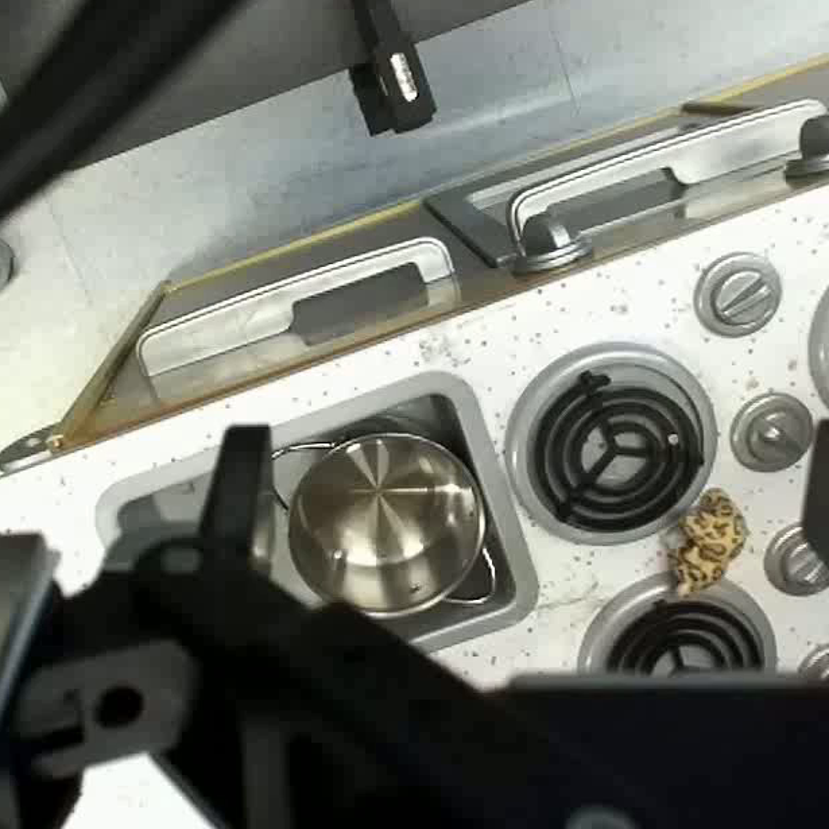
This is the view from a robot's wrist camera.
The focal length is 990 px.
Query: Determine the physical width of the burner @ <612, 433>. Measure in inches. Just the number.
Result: 5.2
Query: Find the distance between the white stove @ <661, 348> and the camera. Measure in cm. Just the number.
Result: 62.6
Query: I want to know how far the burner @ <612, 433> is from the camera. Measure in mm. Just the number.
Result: 629
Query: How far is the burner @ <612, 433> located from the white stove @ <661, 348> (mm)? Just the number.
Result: 62
